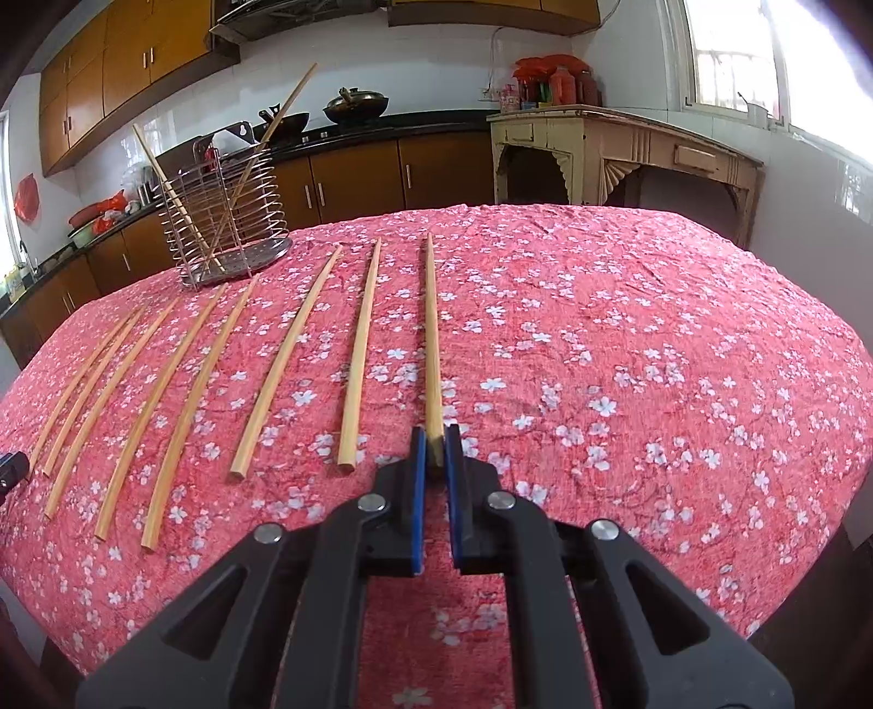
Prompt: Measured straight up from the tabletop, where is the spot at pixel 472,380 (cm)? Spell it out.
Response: Zero centimetres.

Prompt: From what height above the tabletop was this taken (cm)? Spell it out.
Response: Eleven centimetres.

